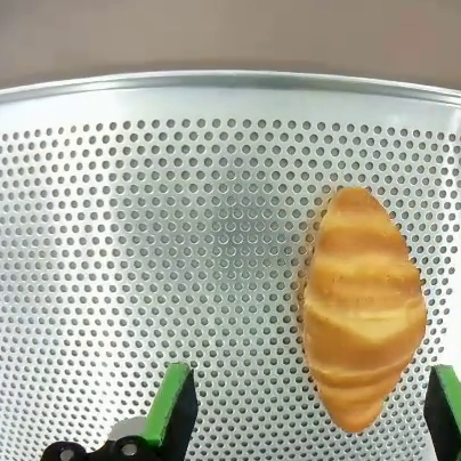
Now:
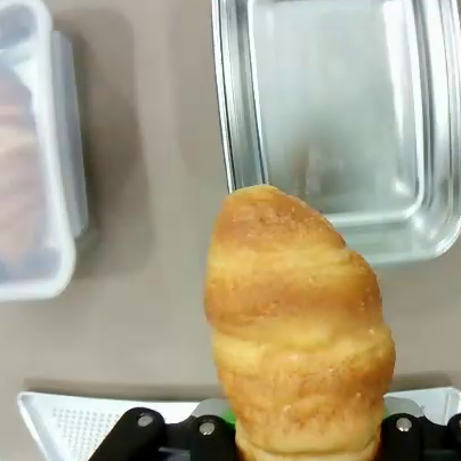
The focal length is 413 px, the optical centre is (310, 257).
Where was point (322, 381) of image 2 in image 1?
moved
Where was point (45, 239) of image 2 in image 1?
out of view
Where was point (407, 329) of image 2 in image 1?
[441, 14]
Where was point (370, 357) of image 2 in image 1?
moved
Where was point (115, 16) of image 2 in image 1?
out of view
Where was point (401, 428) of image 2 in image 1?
on the gripper
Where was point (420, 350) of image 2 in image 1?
[457, 47]
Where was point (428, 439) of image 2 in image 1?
on the gripper
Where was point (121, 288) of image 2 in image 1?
out of view
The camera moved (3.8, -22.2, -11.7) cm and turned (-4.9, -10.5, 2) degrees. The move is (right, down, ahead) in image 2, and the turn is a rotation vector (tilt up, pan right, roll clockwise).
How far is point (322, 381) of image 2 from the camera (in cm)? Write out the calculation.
In image 1: it moved, so can't triangulate
Estimated depth ≈ 8.7 cm
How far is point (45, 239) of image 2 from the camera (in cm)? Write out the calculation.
In image 1: out of view, so can't triangulate
Estimated depth ≈ 27.0 cm
